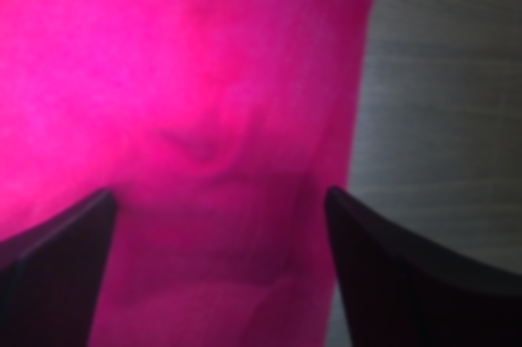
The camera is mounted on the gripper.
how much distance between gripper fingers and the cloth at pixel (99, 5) 2.9 inches
